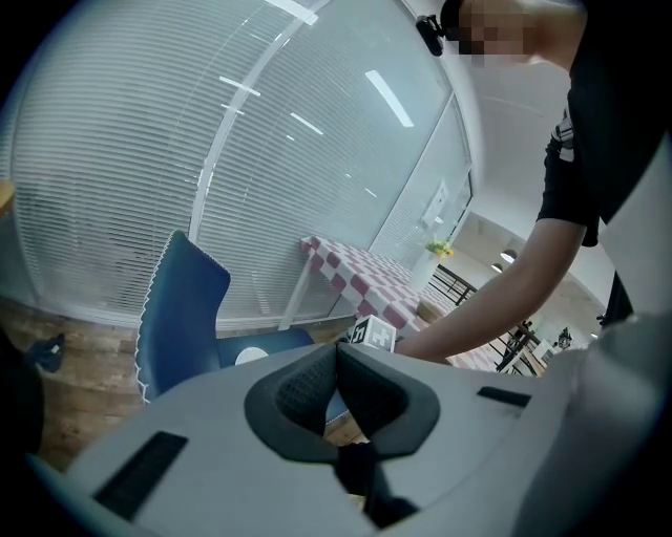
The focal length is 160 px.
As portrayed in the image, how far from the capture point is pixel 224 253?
65.7cm

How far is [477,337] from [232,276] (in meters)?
0.961

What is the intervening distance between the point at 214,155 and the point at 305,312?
1.192m

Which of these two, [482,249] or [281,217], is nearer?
[281,217]

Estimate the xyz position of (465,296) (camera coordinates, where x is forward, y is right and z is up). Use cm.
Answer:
(250.7, 243.3, -55.1)

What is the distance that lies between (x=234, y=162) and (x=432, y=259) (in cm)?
107.9

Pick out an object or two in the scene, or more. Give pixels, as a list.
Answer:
- chair (179, 316)

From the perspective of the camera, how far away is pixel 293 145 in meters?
0.576

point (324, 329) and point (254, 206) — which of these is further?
point (324, 329)

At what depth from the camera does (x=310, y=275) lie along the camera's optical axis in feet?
3.104

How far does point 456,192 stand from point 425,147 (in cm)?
114.4

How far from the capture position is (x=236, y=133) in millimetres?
429

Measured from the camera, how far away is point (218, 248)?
2.068 feet

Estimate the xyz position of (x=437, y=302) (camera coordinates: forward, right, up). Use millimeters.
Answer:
(909, 640, -227)

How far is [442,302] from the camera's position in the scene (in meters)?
0.983

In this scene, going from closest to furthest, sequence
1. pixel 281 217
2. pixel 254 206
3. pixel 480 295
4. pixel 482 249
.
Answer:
pixel 480 295
pixel 254 206
pixel 281 217
pixel 482 249

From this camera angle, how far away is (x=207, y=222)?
0.544 meters

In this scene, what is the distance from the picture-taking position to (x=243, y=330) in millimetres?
961
